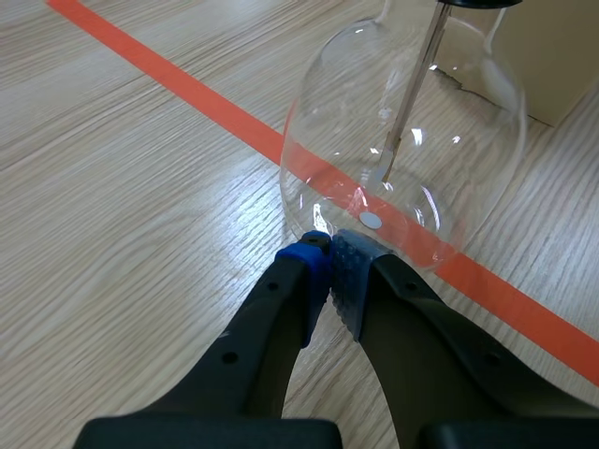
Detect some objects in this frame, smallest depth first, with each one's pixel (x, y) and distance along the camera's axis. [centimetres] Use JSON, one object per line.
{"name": "cardboard box", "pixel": [551, 47], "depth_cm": 21.7}
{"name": "clear glass globe", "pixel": [460, 147], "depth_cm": 22.9}

